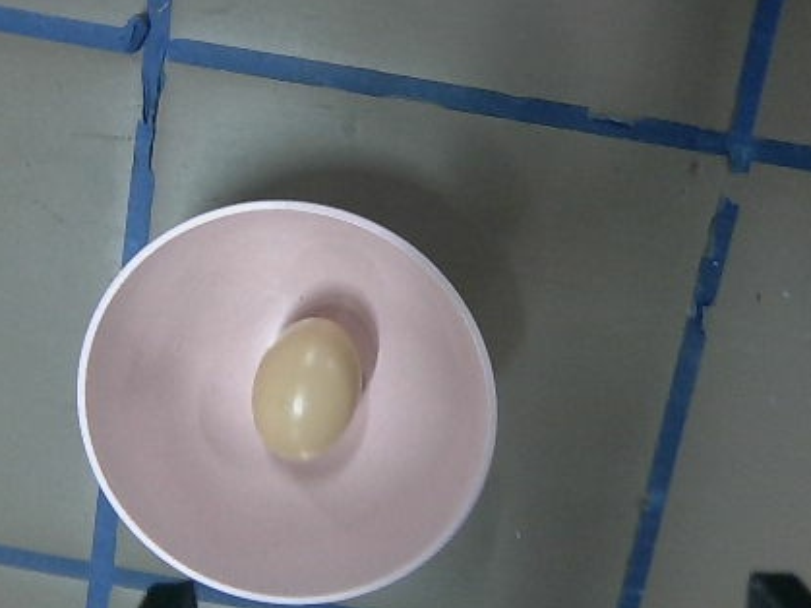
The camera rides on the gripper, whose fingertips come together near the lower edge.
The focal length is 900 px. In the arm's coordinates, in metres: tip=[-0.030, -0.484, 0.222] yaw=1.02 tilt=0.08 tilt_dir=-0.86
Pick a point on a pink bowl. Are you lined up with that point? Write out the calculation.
Pink bowl: pixel (256, 525)
Going straight down, the gripper lands at: (443, 341)
Error right in the picture: about -0.076 m
Error up in the picture: about -0.076 m
Picture right, in the arm's axes = (cos(yaw), sin(yaw)) = (cos(1.02), sin(1.02)) = (0.523, 0.852)
Picture up, in the arm's axes = (-sin(yaw), cos(yaw)) = (-0.852, 0.523)
Move = error right * picture right + error up * picture up = -0.076 * (0.523, 0.852) + (-0.076) * (-0.852, 0.523) = (0.025, -0.104) m
Goal = tip + move = (-0.030, -0.484) + (0.025, -0.104) = (-0.005, -0.588) m
Length of the move = sqrt(0.025^2 + (-0.104)^2) = 0.107 m
Lined up (within 0.02 m)? 0.107 >= 0.02, so no
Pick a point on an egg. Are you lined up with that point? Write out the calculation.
Egg: pixel (306, 382)
Going straight down, the gripper lands at: (443, 341)
Error right in the picture: about -0.053 m
Error up in the picture: about -0.016 m
Picture right, in the arm's axes = (cos(yaw), sin(yaw)) = (cos(1.02), sin(1.02)) = (0.523, 0.852)
Picture up, in the arm's axes = (-sin(yaw), cos(yaw)) = (-0.852, 0.523)
Move = error right * picture right + error up * picture up = -0.053 * (0.523, 0.852) + (-0.016) * (-0.852, 0.523) = (-0.014, -0.054) m
Goal = tip + move = (-0.030, -0.484) + (-0.014, -0.054) = (-0.044, -0.538) m
Length of the move = sqrt((-0.014)^2 + (-0.054)^2) = 0.056 m
Lined up (within 0.02 m)? 0.056 >= 0.02, so no
